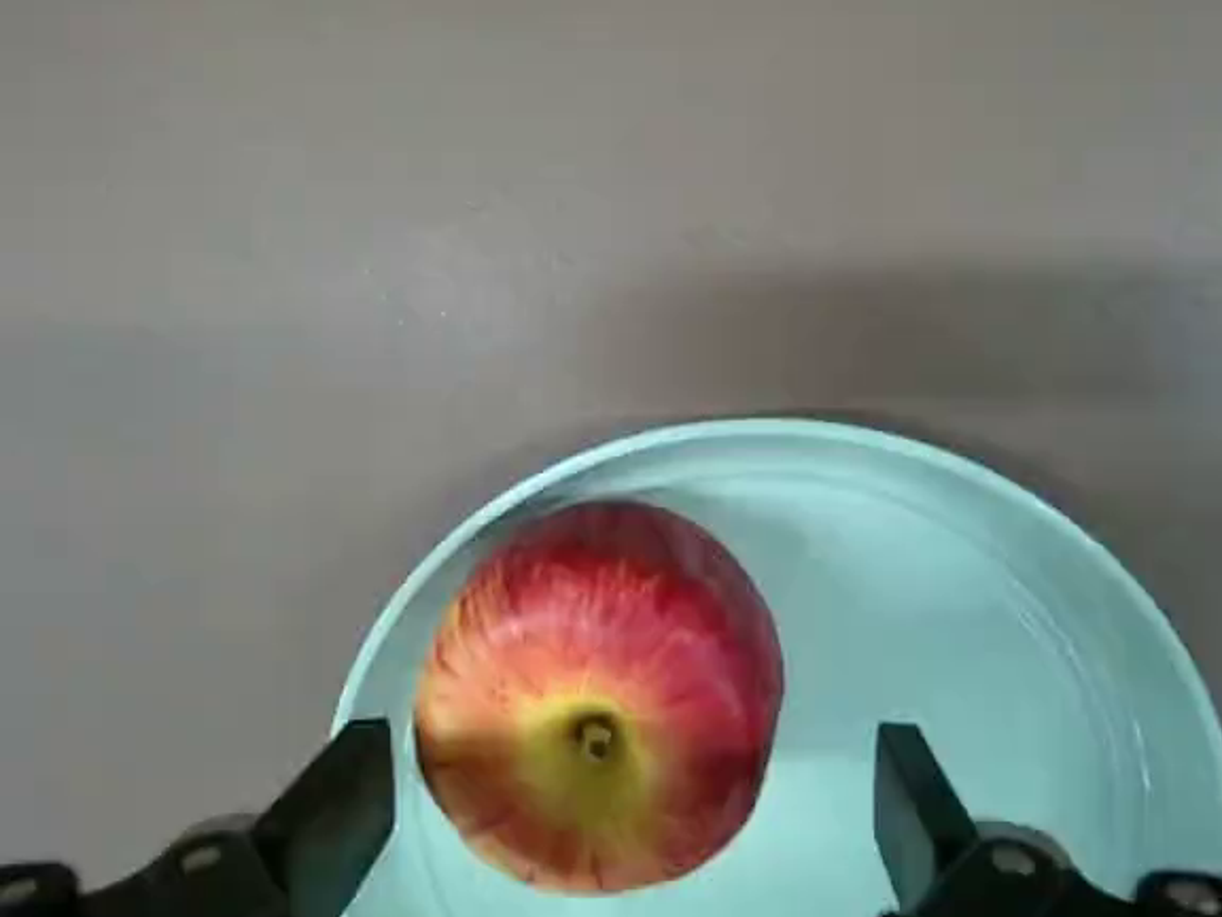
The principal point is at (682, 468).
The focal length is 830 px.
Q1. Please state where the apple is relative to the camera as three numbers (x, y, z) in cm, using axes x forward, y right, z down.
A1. (13.9, -1.4, 3.8)

